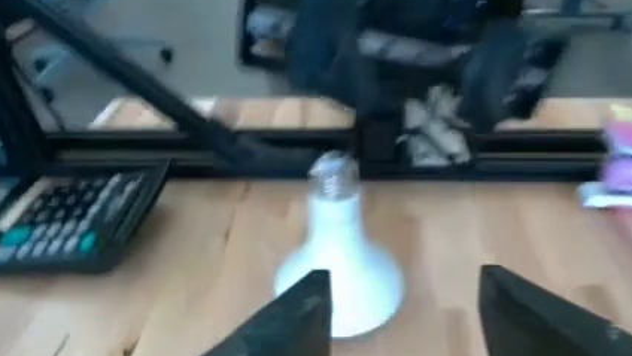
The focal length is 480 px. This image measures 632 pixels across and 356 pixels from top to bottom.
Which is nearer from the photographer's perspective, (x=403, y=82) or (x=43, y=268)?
(x=403, y=82)

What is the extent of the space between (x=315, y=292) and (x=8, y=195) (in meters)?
0.518

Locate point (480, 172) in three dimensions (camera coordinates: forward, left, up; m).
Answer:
(0.493, -0.172, 0.006)

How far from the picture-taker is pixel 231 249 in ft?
1.438

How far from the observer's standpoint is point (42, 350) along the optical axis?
0.358 metres

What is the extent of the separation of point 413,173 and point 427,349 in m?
0.207

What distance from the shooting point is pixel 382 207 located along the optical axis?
47.4 centimetres

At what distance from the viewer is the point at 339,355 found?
1.096ft

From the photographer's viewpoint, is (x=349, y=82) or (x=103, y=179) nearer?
(x=349, y=82)

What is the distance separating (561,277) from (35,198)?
0.492m

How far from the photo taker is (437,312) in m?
0.361

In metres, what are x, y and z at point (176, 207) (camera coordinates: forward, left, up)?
(0.495, 0.139, -0.031)

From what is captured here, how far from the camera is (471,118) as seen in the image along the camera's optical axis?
0.261 m

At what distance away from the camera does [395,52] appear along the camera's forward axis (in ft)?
0.901

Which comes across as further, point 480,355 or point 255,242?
point 255,242

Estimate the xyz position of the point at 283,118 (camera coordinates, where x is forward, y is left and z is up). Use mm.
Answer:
(638, 40, 76)

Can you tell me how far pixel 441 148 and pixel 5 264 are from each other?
0.408 meters

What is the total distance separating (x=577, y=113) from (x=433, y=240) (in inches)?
11.70

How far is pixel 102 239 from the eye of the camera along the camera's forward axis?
1.337 feet

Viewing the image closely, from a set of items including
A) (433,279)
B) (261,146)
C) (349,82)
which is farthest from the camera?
(261,146)

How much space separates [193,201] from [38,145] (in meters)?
0.175

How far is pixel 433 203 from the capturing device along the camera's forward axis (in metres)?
0.476

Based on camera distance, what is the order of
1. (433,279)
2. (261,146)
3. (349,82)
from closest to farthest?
1. (349,82)
2. (433,279)
3. (261,146)
